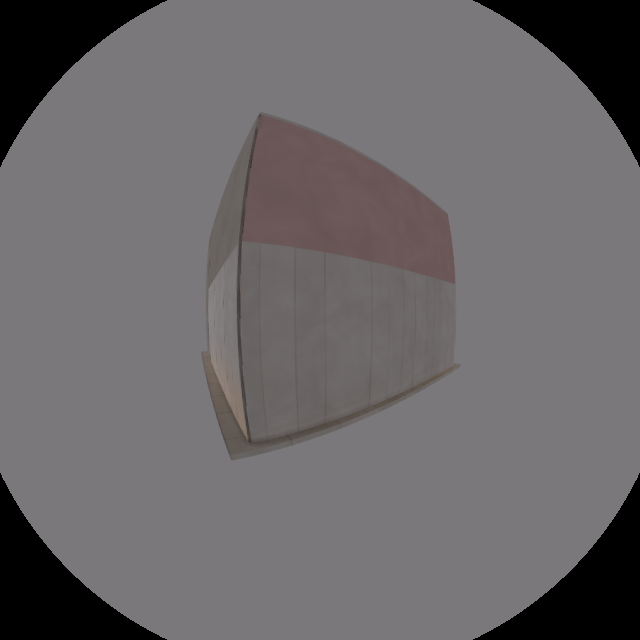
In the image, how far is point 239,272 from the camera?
48.36 inches

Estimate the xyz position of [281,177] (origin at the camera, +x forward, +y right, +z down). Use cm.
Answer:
(131.4, -28.3, -104.8)

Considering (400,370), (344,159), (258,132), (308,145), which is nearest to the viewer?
(258,132)

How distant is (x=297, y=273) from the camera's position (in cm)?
142.9

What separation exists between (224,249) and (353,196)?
1.28m

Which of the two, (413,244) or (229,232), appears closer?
(229,232)

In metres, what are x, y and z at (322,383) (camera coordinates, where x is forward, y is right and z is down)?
(1.574, 0.019, 0.482)

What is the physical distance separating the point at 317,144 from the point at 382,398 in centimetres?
250.6

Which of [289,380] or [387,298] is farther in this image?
[387,298]

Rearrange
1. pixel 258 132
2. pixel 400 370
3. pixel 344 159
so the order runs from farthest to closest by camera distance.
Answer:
pixel 400 370
pixel 344 159
pixel 258 132

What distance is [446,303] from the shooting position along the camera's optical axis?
9.063 ft

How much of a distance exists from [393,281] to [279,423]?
1.64m

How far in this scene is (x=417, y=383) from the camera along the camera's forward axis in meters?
2.37

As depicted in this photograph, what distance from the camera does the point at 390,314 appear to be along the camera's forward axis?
1.99 metres

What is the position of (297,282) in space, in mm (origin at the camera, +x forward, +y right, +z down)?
(1432, -153, -255)

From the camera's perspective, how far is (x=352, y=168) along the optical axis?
1.69 m

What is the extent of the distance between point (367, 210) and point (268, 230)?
1031 mm

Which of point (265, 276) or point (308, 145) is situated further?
point (308, 145)

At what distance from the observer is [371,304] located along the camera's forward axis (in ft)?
6.02

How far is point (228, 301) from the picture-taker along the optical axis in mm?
1504

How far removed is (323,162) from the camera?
4.948ft

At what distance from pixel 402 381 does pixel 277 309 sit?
1616mm

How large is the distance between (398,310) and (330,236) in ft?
3.37
